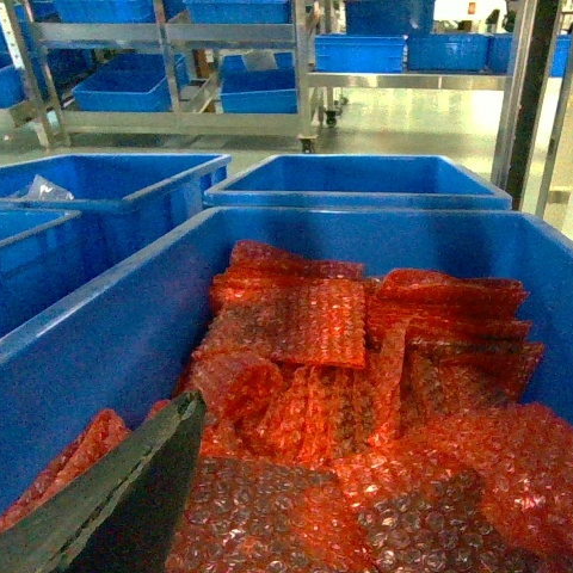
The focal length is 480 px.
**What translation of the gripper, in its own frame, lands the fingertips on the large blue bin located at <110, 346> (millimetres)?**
Left: 162 millimetres / down: 106 millimetres / forward: 163 millimetres.

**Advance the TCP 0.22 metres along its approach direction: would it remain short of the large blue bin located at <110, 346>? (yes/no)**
No.

